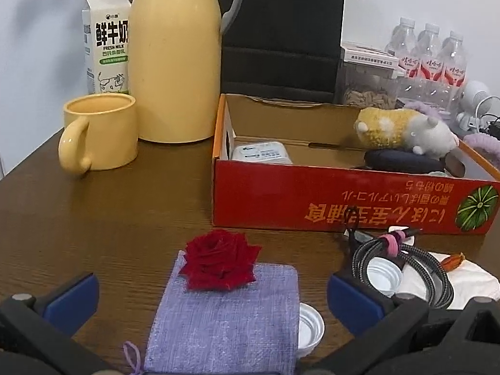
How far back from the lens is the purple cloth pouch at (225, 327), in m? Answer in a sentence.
The purple cloth pouch at (225, 327) lies at roughly 0.218 m from the camera.
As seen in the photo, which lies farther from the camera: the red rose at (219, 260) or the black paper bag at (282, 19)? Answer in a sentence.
Of the red rose at (219, 260) and the black paper bag at (282, 19), the one farther from the camera is the black paper bag.
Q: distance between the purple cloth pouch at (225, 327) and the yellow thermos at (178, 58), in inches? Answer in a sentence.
The yellow thermos at (178, 58) lies at a distance from the purple cloth pouch at (225, 327) of about 14.3 in.
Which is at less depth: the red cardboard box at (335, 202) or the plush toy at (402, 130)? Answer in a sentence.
Measured from the camera, the closer of the red cardboard box at (335, 202) and the plush toy at (402, 130) is the red cardboard box.
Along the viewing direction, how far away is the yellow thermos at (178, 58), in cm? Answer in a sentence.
Along the camera's viewing axis, the yellow thermos at (178, 58) is 46.2 cm out.
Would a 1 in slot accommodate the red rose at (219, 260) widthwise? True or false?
false
